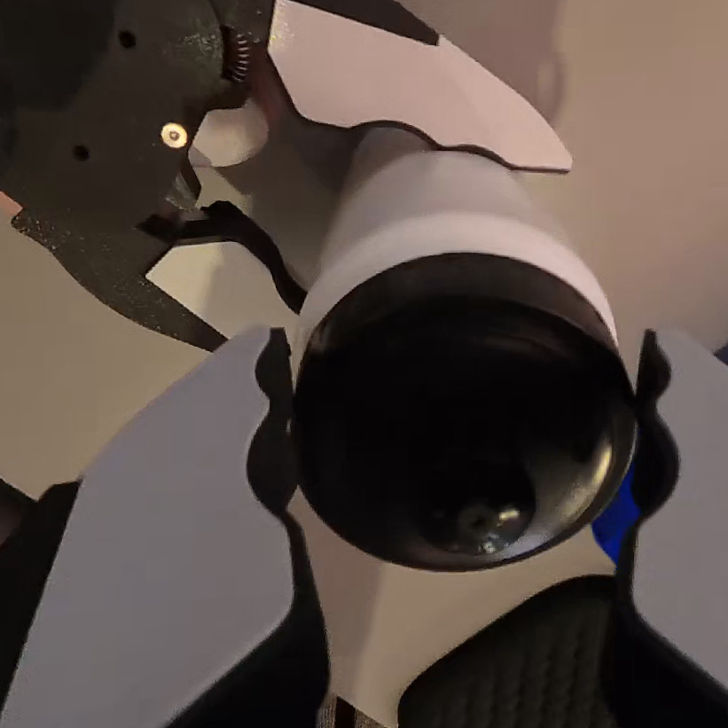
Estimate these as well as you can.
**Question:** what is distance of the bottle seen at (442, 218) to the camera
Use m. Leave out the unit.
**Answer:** 0.142

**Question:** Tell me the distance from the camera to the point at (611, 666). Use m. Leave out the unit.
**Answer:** 0.073

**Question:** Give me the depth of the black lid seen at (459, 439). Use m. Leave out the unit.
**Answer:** 0.118

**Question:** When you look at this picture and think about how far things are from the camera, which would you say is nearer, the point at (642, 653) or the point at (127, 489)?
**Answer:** point at (642, 653)

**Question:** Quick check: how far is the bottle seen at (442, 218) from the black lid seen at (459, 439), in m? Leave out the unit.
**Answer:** 0.048

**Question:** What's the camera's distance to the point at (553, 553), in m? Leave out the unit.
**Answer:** 0.403

